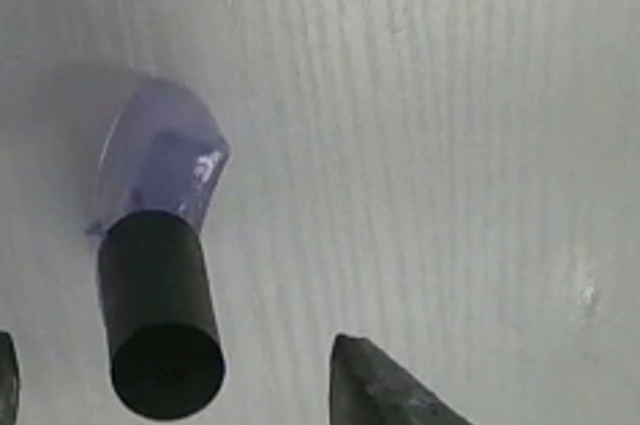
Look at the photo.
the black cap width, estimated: 0.014 m
